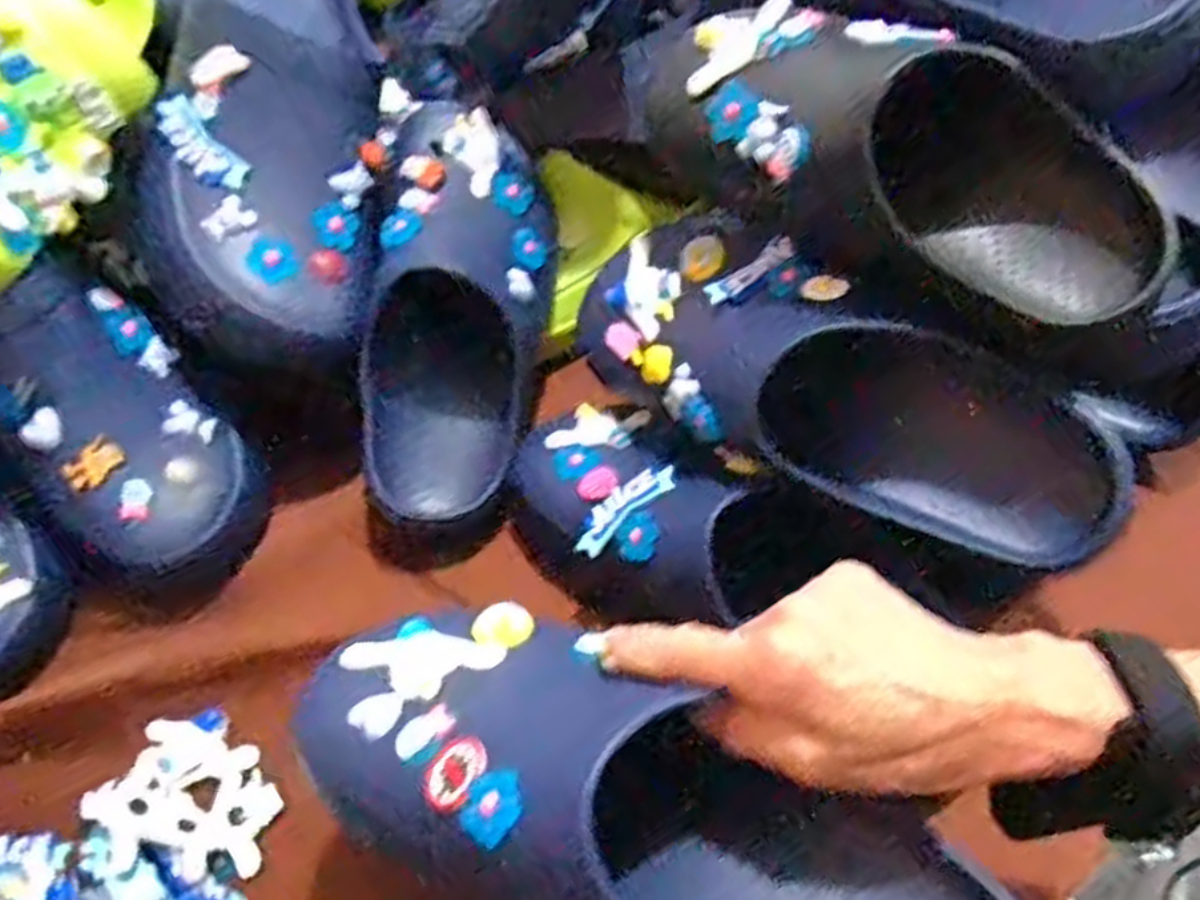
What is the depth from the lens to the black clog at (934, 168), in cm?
44.6
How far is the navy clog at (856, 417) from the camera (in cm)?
48.1
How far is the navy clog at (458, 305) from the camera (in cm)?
58.7
